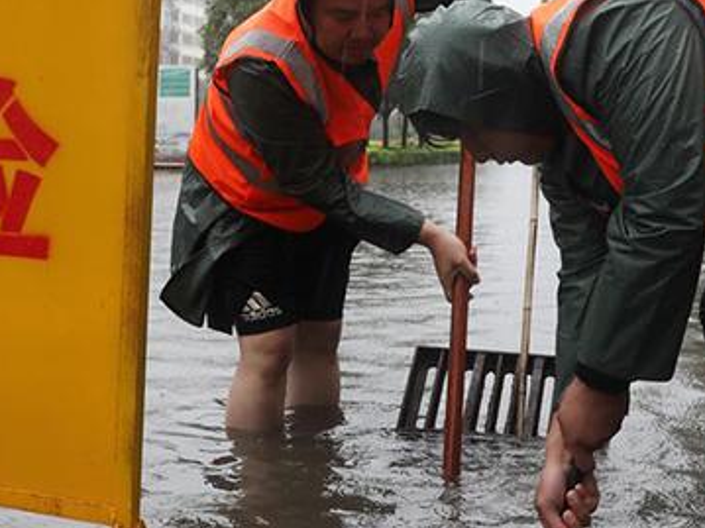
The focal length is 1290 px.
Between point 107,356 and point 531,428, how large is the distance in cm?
182

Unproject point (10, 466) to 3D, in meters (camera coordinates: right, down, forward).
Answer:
(-0.68, 0.40, 2.62)

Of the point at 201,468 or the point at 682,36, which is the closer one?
the point at 682,36

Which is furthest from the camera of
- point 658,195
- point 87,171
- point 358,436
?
point 358,436

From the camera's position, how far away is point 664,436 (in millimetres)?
3937

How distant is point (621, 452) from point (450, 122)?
5.85 ft

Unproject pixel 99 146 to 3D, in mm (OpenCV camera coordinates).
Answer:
(-488, -228, 2495)

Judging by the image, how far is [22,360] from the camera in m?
2.60

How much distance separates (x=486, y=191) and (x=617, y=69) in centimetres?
1869

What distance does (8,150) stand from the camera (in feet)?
8.43

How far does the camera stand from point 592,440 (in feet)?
7.29

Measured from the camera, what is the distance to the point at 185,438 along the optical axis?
3881 millimetres

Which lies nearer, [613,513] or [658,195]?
[658,195]

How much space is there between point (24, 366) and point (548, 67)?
1195 millimetres

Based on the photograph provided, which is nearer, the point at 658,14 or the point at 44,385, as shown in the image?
the point at 658,14

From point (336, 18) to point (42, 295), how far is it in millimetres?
1026

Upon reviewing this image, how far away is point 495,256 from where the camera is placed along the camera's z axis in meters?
9.72

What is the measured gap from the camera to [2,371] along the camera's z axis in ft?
8.57

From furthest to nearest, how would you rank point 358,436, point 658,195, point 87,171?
point 358,436 > point 87,171 > point 658,195

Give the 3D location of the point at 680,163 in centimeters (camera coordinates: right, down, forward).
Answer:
(52, -16, 201)

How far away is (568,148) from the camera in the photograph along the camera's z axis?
8.01ft

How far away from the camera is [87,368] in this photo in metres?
2.54

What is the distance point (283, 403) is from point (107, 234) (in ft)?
5.20
